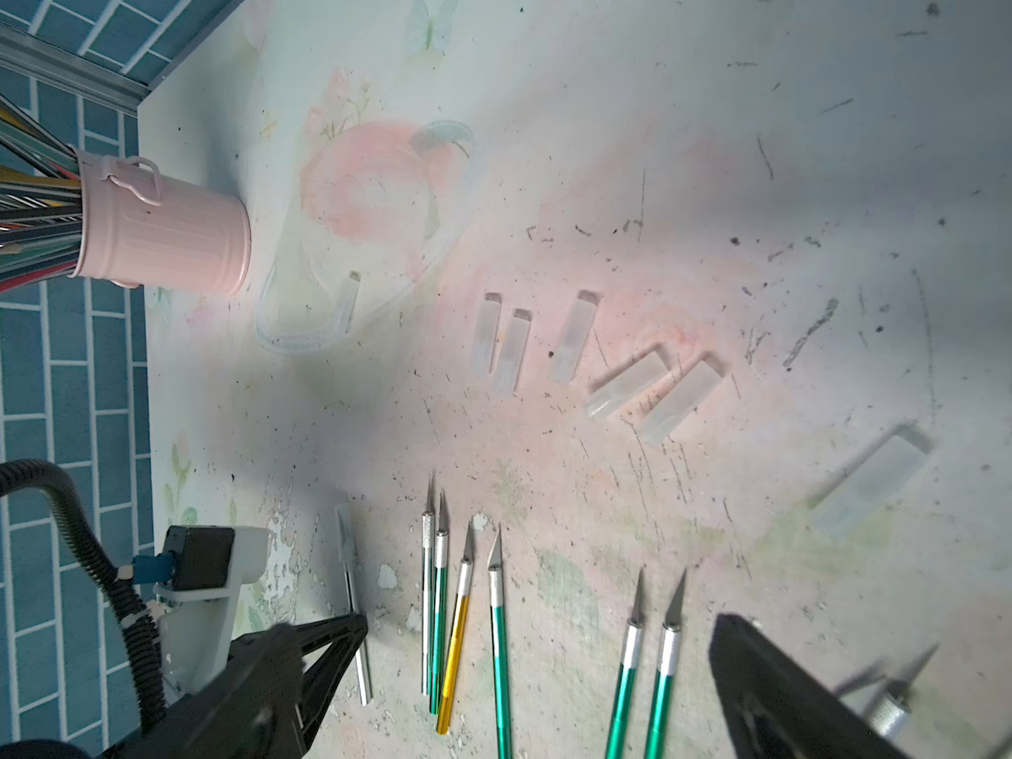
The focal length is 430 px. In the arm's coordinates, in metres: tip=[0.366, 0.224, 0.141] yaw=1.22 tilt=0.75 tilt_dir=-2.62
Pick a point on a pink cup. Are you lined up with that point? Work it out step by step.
Pink cup: pixel (167, 233)
Spot straight below the gripper: (658, 508)
Error right in the picture ≈ -0.370 m
Error up in the picture ≈ 0.169 m
Picture right, in the arm's axes = (cos(yaw), sin(yaw)) = (cos(1.22), sin(1.22)) = (0.344, 0.939)
Picture up, in the arm's axes = (-sin(yaw), cos(yaw)) = (-0.939, 0.344)
Move = error right × picture right + error up × picture up = -0.370 × (0.344, 0.939) + 0.169 × (-0.939, 0.344) = (-0.286, -0.289) m
New position = tip + move = (0.366, 0.224) + (-0.286, -0.289) = (0.080, -0.065) m
Length of the move = √((-0.286)² + (-0.289)²) = 0.407 m
Lined up (within 0.02 m)? 0.407 ≥ 0.02, so no
